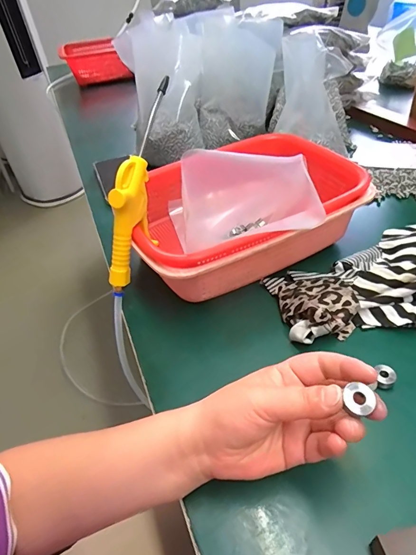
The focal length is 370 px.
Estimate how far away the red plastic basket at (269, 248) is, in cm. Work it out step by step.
Edges: (137, 253), (363, 168)
Real span: about 30.8 cm
Span in pixels = sqrt((363 - 137)^2 + (253 - 168)^2) = 241 px
Depth = focal length * real span / span in pixels = 370 * 30.8 / 241 = 47.3 cm
